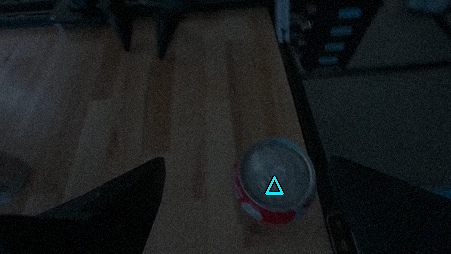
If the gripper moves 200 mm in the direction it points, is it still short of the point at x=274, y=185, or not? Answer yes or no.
No

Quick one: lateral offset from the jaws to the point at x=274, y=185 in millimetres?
Right 30 mm

